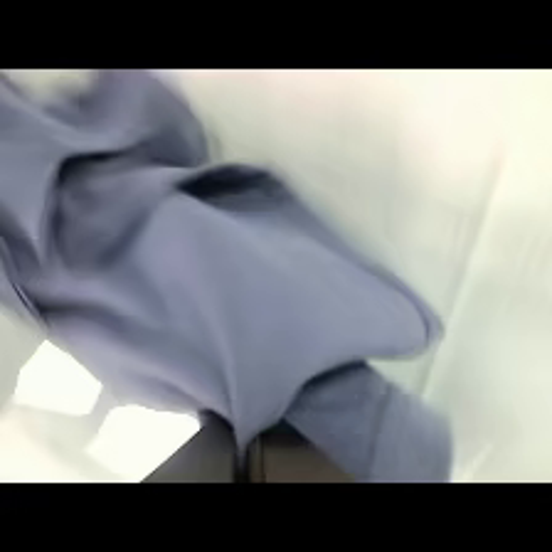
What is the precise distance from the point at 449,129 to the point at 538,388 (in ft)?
0.442

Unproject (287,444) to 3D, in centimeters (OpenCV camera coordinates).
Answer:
(1.3, 3.7, 15.3)

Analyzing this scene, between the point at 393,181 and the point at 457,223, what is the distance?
3.9 cm

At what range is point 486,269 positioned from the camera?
11.12 inches

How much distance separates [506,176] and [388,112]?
6.6cm

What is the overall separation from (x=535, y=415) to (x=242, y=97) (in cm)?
22.3

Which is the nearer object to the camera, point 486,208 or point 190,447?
point 190,447

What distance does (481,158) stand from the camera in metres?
0.273

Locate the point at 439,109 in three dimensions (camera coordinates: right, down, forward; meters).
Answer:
(0.098, -0.097, 0.277)

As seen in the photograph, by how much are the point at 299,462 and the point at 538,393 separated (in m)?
0.191

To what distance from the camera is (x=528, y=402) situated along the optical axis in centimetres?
28.2

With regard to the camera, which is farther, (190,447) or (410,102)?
(410,102)

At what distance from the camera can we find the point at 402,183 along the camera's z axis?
29.1 centimetres

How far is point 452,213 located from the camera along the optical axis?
11.21 inches

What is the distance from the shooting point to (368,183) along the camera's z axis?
29.6 cm

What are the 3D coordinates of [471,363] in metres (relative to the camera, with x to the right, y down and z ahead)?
(0.120, 0.029, 0.293)

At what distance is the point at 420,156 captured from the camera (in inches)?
11.25

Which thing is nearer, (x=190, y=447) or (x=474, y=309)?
(x=190, y=447)

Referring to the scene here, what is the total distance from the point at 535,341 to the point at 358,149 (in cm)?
13.0

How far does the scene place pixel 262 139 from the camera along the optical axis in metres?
0.306

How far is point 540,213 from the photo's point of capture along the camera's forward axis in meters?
0.265
